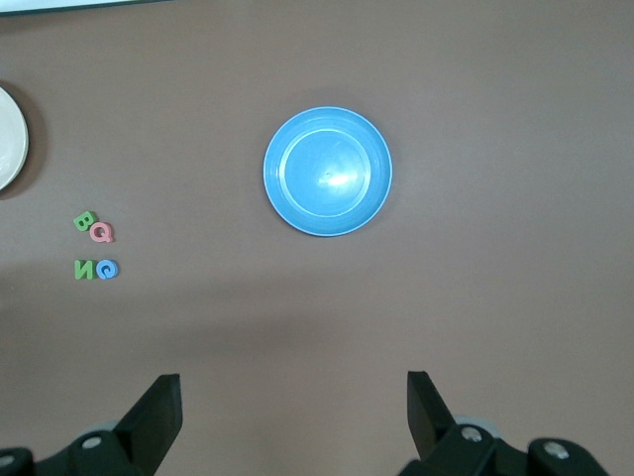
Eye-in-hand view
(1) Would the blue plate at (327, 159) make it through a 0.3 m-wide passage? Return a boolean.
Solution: true
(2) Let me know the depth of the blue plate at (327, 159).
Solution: 23.7 in.
